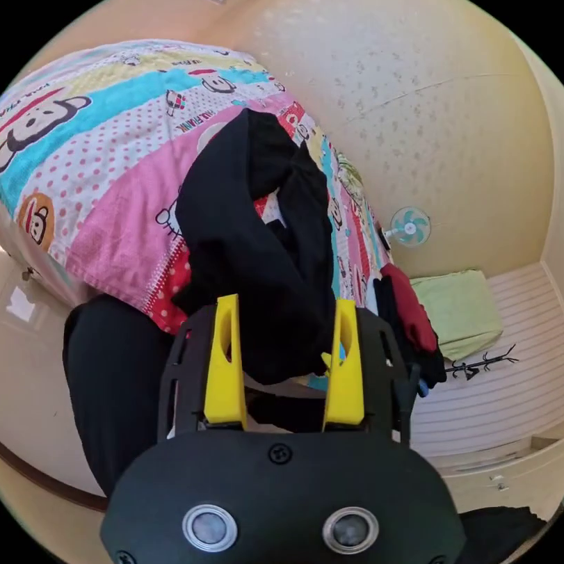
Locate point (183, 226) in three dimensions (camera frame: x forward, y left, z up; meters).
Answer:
(0.232, 0.126, 0.073)

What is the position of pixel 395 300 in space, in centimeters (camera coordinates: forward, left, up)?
(67.6, -43.4, -6.5)

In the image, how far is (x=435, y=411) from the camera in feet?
5.149

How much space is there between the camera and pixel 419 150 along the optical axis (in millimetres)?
1196

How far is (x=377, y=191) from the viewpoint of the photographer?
162.2 centimetres

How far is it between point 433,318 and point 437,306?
0.178 meters

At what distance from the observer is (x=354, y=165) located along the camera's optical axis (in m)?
1.490

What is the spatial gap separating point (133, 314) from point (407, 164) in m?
2.006

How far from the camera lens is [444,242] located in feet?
5.764

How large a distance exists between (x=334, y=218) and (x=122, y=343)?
0.777 meters

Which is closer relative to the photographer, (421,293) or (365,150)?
(365,150)

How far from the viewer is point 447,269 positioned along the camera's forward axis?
1.984 m

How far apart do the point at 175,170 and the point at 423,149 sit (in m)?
1.881

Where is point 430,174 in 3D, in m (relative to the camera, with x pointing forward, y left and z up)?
(1.317, -1.302, 0.998)

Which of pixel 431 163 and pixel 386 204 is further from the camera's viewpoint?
pixel 386 204

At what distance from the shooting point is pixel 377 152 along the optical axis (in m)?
1.348

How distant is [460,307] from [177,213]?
267.8 centimetres

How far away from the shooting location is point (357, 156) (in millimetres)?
1424

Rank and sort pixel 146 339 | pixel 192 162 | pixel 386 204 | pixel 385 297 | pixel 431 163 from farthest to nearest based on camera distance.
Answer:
pixel 386 204 > pixel 431 163 > pixel 385 297 > pixel 192 162 > pixel 146 339

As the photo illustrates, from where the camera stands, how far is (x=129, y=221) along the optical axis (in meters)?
0.199

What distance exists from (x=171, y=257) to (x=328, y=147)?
1493mm

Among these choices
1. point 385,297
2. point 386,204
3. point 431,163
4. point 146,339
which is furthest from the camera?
point 386,204

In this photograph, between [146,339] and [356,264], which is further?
[356,264]
